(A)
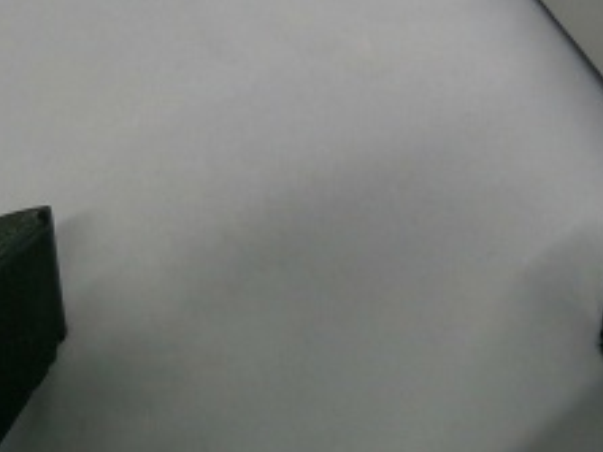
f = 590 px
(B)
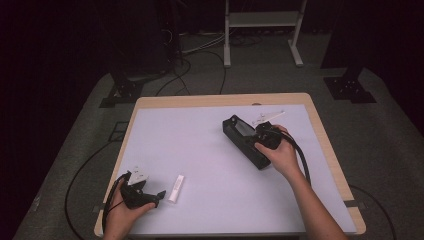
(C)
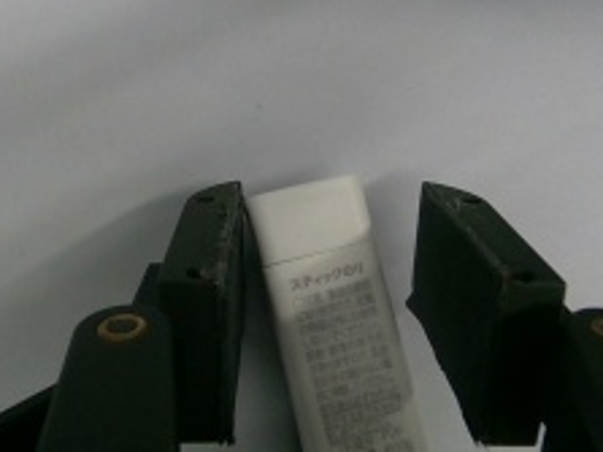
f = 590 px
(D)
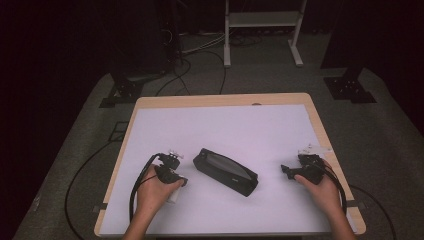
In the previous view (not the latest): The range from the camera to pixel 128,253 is 113mm.
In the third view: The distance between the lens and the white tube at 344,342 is 96mm.
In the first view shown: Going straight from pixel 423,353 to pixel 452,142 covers 42mm.
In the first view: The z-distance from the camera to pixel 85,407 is 95mm.
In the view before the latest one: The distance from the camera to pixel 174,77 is 115mm.
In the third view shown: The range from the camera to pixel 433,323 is 90mm.
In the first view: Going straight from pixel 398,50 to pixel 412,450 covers 78mm.
